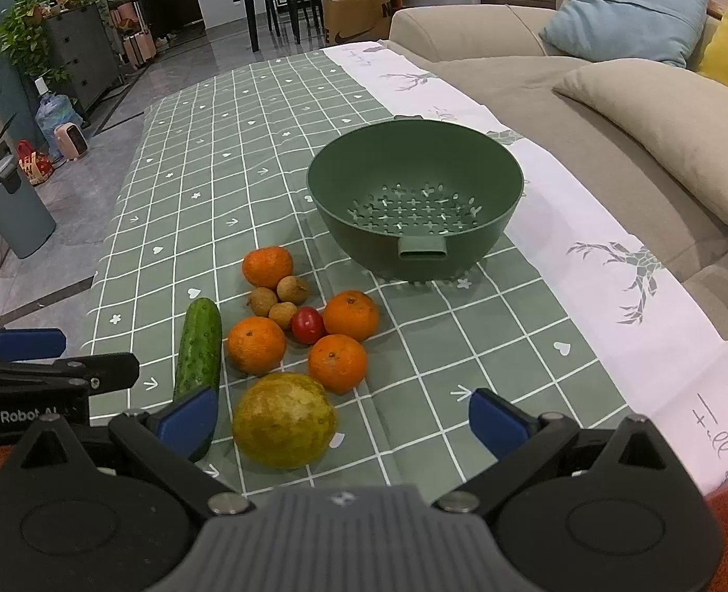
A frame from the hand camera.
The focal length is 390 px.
Is the yellow-green fruit more than 50 cm from where the picture was taken?
Answer: no
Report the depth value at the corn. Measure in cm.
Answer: No corn in view, so I can't say.
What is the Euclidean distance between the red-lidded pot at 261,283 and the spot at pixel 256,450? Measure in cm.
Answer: I can't see the red-lidded pot here.
